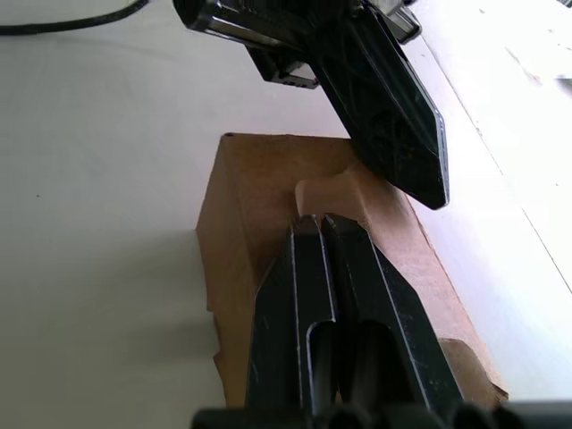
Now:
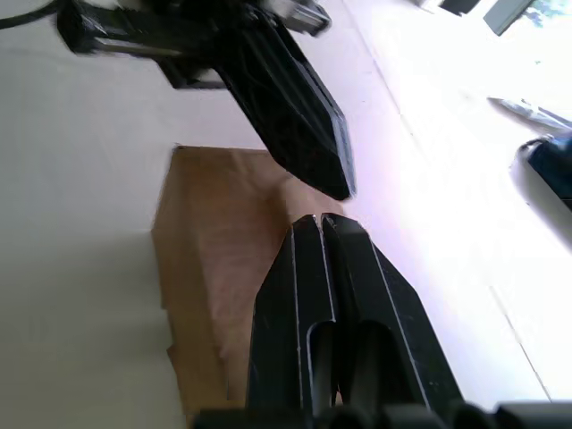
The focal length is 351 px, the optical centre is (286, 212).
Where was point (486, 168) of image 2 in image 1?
[557, 158]
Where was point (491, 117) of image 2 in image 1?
[561, 101]
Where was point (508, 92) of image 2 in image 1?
out of view
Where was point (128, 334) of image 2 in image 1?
[172, 337]
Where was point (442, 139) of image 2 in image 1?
[505, 127]
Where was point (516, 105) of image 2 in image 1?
out of view
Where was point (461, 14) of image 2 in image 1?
out of view
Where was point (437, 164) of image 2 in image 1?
[500, 155]
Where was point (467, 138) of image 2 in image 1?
[534, 125]
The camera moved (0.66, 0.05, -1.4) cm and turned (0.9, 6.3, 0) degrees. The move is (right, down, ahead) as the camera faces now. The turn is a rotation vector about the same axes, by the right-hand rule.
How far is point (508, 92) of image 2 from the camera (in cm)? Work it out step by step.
Match in image 1: out of view, so can't triangulate
Depth by eye ≈ 44.9 cm
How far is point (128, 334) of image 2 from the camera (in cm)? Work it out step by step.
Match in image 1: (172, 337)
Lens distortion: small
With the camera's turn undone = (172, 337) rotated by (-0.9, -6.3, 0) degrees = (127, 349)
Shift in y = 349 - 334 = 15 px
Pixels from centre = 349 - 212 = 137 px
Depth = (focal length · move down - pixels from centre · move ahead) / shift = (351 · 0.05 - 137 · (-1.4)) / 15 = (17.55 - (-191.8)) / 15 = 209.35 / 15 = 14.0 cm
